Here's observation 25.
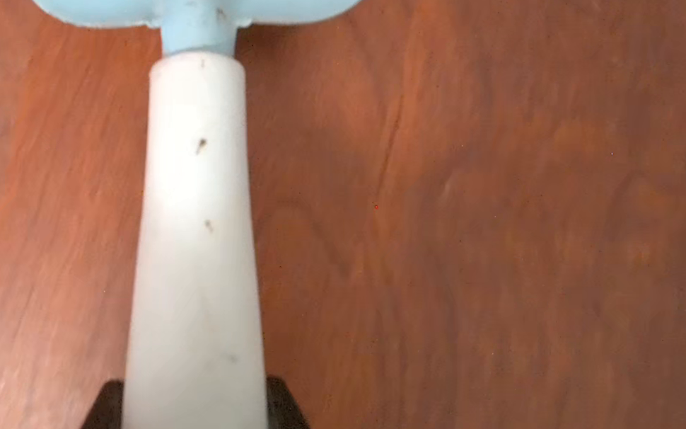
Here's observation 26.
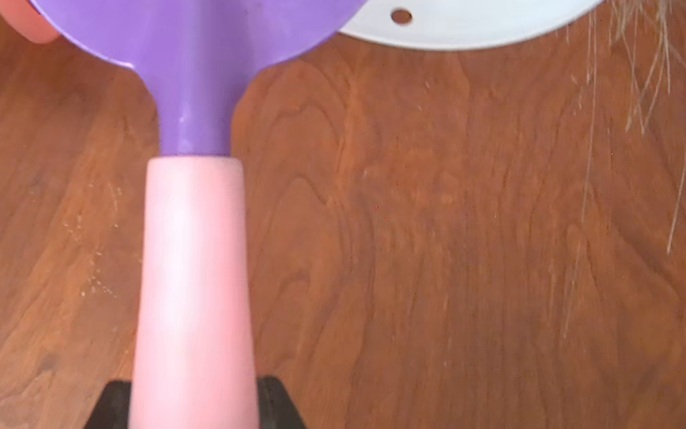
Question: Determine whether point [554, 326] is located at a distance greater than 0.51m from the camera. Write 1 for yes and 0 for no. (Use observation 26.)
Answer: 0

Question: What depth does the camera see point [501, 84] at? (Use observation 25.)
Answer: 0.121m

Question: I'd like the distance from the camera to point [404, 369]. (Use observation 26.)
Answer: 0.251m

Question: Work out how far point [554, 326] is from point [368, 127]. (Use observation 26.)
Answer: 0.122m

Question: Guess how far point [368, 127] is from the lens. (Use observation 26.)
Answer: 0.284m

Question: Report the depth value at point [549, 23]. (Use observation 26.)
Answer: 0.324m

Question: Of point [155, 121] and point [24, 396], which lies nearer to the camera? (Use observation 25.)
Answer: point [155, 121]

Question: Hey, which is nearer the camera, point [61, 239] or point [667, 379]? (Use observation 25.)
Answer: point [61, 239]

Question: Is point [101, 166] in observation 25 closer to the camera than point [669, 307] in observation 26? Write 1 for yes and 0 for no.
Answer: 1

